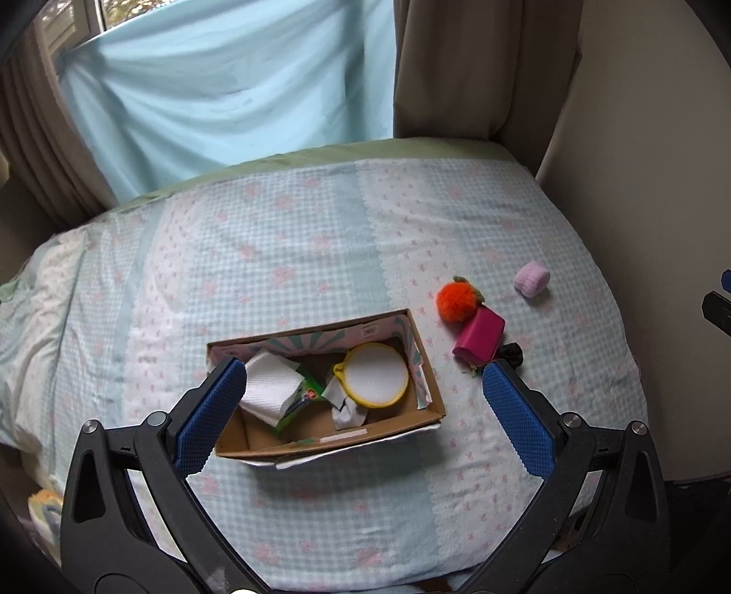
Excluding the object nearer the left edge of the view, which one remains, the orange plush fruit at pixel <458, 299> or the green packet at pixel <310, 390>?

the orange plush fruit

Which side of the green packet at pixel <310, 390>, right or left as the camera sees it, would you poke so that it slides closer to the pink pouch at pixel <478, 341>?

left

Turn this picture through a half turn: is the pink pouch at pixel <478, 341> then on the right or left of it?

left

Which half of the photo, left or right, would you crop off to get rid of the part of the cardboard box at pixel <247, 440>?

left

